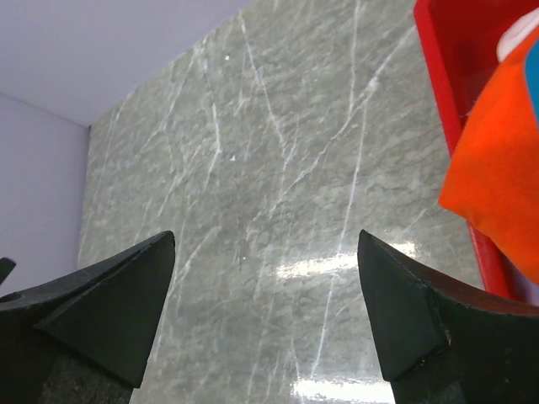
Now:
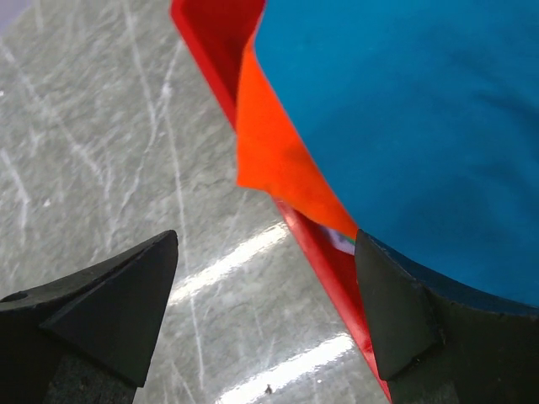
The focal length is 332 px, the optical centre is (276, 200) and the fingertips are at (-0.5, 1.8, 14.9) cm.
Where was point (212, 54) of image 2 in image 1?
[446, 57]
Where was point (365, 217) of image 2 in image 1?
out of view
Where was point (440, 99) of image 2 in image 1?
out of view
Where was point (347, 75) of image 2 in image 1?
out of view
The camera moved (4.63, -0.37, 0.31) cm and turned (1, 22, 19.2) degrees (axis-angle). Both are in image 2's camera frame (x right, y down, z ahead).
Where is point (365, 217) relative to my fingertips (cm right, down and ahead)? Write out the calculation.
In image 1: out of view, so can't triangulate
Depth by eye ≈ 20.6 cm
Right of the camera = (x - centre x) · depth / focal length = (365 - 276) · 20.6 / 332 = 5.5 cm
Down from the camera = (y - centre y) · depth / focal length = (217 - 200) · 20.6 / 332 = 1.1 cm
Offset = (right, down, depth) - fingertips = (5.5, 1.1, 20.6) - (-0.5, 1.8, 14.9) = (6.0, -0.7, 5.7) cm
If I closed now, would that point be between the fingertips? no
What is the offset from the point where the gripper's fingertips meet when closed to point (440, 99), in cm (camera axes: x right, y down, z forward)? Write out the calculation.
In image 1: out of view, so can't triangulate
Depth by eye ≈ 17.1 cm
Right of the camera ≈ 8.6 cm
Down from the camera ≈ -5.2 cm
Offset = (right, down, depth) - fingertips = (8.6, -5.2, 17.1) - (-0.5, 1.8, 14.9) = (9.1, -7.0, 2.2) cm
If I closed now, would that point be between the fingertips? no
